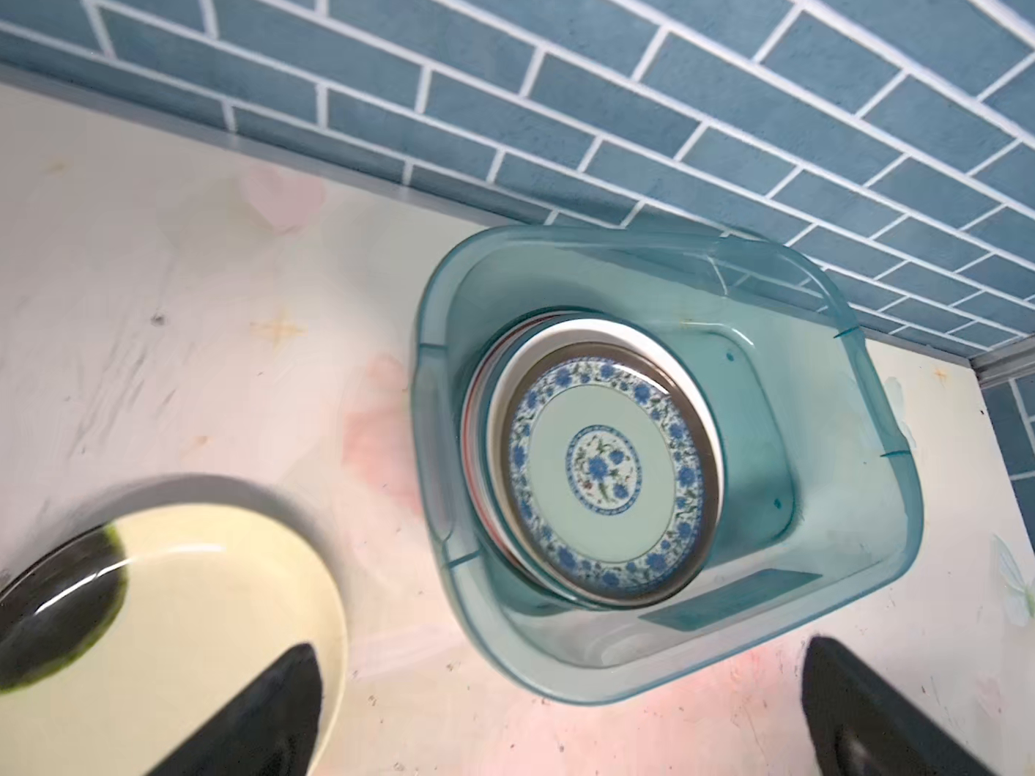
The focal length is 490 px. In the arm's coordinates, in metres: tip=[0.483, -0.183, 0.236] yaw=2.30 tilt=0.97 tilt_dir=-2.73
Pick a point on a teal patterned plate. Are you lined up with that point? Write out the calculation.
Teal patterned plate: at (606, 475)
Going straight down, the gripper lands at: (396, 623)
Error right in the picture: about 0.114 m
Error up in the picture: about 0.080 m
Picture right, in the arm's axes = (cos(yaw), sin(yaw)) = (cos(2.30), sin(2.30)) = (-0.666, 0.746)
Picture up, in the arm's axes = (-sin(yaw), cos(yaw)) = (-0.746, -0.666)
Move = error right * picture right + error up * picture up = 0.114 * (-0.666, 0.746) + 0.080 * (-0.746, -0.666) = (-0.136, 0.032) m
Target = tip + move = (0.483, -0.183) + (-0.136, 0.032) = (0.347, -0.151) m
Distance to move = sqrt((-0.136)^2 + 0.032^2) = 0.140 m
Lined up (within 0.02 m)? 0.140 >= 0.02, so no
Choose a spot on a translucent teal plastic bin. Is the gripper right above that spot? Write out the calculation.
Translucent teal plastic bin: at (826, 475)
Going straight down, the gripper lands at: (396, 623)
Error right in the picture: about 0.367 m
Error up in the picture: about 0.111 m
Picture right, in the arm's axes = (cos(yaw), sin(yaw)) = (cos(2.30), sin(2.30)) = (-0.666, 0.746)
Picture up, in the arm's axes = (-sin(yaw), cos(yaw)) = (-0.746, -0.666)
Move = error right * picture right + error up * picture up = 0.367 * (-0.666, 0.746) + 0.111 * (-0.746, -0.666) = (-0.327, 0.200) m
Target = tip + move = (0.483, -0.183) + (-0.327, 0.200) = (0.156, 0.017) m
Distance to move = sqrt((-0.327)^2 + 0.200^2) = 0.383 m
Lined up (within 0.02 m)? 0.383 >= 0.02, so no
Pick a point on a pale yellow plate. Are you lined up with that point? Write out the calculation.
Pale yellow plate: at (141, 628)
Going straight down, the gripper lands at: (396, 623)
Error right in the picture: about -0.118 m
Error up in the picture: about -0.002 m
Picture right, in the arm's axes = (cos(yaw), sin(yaw)) = (cos(2.30), sin(2.30)) = (-0.666, 0.746)
Picture up, in the arm's axes = (-sin(yaw), cos(yaw)) = (-0.746, -0.666)
Move = error right * picture right + error up * picture up = -0.118 * (-0.666, 0.746) + (-0.002) * (-0.746, -0.666) = (0.080, -0.087) m
Target = tip + move = (0.483, -0.183) + (0.080, -0.087) = (0.563, -0.270) m
Distance to move = sqrt(0.080^2 + (-0.087)^2) = 0.118 m
Lined up (within 0.02 m)? 0.118 >= 0.02, so no
